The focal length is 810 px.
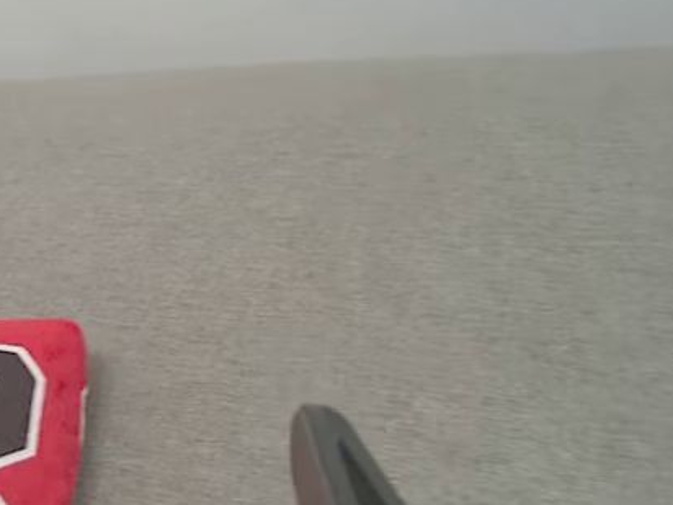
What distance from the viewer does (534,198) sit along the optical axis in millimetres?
315

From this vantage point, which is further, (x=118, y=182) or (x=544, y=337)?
(x=118, y=182)

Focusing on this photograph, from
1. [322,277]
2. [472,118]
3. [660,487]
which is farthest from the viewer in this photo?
[472,118]

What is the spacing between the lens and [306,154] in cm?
35.2

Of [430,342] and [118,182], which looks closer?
[430,342]

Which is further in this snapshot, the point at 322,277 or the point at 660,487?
the point at 322,277

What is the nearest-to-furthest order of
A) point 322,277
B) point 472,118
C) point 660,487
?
point 660,487 → point 322,277 → point 472,118

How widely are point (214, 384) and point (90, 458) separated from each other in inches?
1.80

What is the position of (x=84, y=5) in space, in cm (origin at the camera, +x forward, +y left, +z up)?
(63.4, 19.7, 19.7)

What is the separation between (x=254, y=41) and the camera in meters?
0.641

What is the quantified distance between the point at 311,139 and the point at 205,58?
0.326 metres

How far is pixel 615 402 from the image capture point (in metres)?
0.242

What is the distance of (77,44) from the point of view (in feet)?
2.143

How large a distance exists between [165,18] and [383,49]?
16.5cm

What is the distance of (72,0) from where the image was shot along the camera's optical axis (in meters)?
0.631

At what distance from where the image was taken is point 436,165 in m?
0.338

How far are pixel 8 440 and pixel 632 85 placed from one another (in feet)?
0.974

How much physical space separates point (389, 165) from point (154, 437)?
0.155 metres

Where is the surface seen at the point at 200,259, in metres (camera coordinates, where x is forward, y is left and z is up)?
(0.299, 0.050, -0.002)

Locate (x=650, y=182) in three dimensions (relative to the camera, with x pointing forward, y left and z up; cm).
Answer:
(32.0, -10.5, 2.3)

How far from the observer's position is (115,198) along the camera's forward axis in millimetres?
336

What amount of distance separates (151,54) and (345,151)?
349mm

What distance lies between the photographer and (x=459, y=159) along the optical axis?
1.118ft
